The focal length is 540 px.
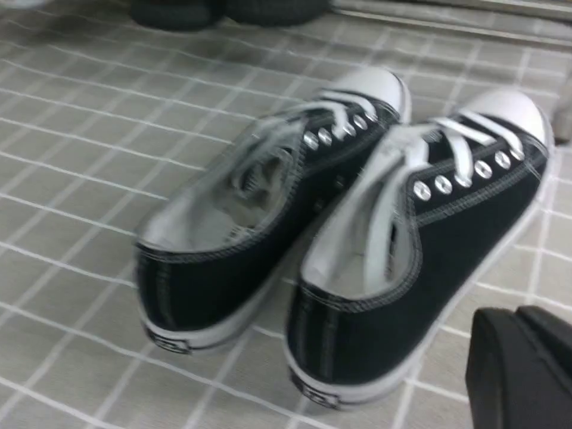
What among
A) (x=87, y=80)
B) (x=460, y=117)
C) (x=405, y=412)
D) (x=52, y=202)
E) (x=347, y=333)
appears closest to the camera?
(x=347, y=333)

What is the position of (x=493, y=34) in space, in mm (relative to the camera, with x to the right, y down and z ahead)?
(209, -182, 550)

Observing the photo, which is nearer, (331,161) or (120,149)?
(331,161)

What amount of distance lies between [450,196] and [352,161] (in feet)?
0.217

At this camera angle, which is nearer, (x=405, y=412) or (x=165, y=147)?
(x=405, y=412)

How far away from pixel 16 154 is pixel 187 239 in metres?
0.242

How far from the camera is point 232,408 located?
284 mm

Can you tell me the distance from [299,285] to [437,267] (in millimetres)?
81

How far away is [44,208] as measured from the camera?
0.409 m

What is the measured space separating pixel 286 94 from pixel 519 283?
0.271 metres

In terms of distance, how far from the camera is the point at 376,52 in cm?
54.7

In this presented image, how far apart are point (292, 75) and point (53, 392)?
1.160 ft

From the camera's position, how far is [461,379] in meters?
0.288

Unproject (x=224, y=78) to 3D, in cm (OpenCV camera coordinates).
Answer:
(-6.0, -13.3, 53.0)

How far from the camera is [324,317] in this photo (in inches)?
9.12

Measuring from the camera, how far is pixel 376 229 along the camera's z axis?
289 mm

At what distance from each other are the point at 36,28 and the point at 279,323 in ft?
1.683

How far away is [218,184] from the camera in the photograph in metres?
0.325

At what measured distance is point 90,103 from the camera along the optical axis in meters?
0.511

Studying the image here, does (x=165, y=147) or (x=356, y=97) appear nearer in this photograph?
(x=356, y=97)

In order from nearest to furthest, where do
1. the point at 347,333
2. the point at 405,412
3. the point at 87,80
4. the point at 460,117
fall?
1. the point at 347,333
2. the point at 405,412
3. the point at 460,117
4. the point at 87,80

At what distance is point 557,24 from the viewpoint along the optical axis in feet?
1.831

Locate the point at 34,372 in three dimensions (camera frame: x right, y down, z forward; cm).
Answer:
(-14.3, 9.0, 30.7)
